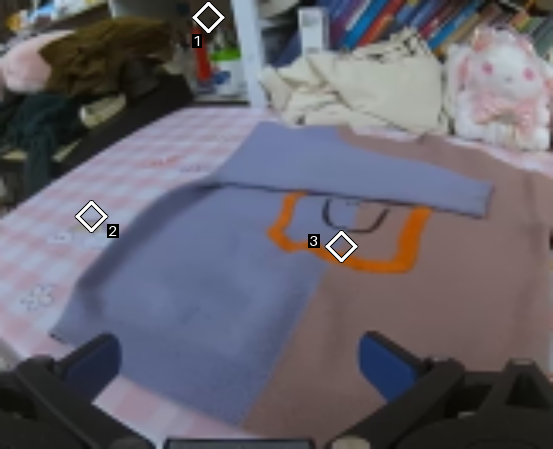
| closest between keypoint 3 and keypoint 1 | keypoint 3 |
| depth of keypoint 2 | 41.8 cm |
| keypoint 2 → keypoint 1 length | 73.3 cm |
